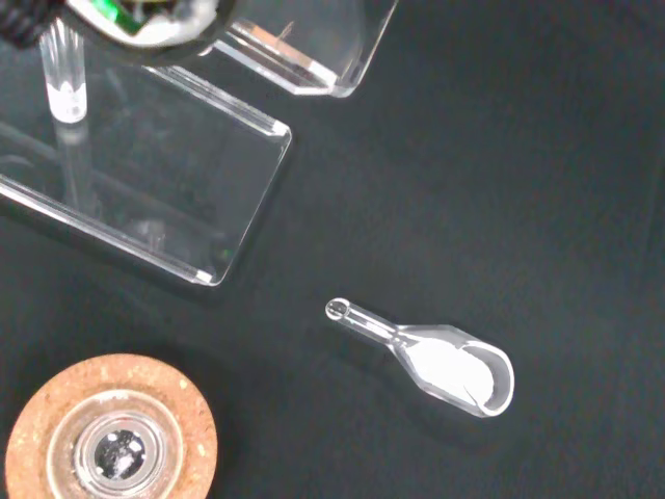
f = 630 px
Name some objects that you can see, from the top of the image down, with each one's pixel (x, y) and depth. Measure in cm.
- clear plastic tray: [304, 47]; 15.2 cm
- clear plastic tube: [61, 47]; 24.4 cm
- clear plastic tray: [166, 168]; 31.3 cm
- clear scoop with powder: [449, 364]; 32.9 cm
- round cork ring: [30, 439]; 24.4 cm

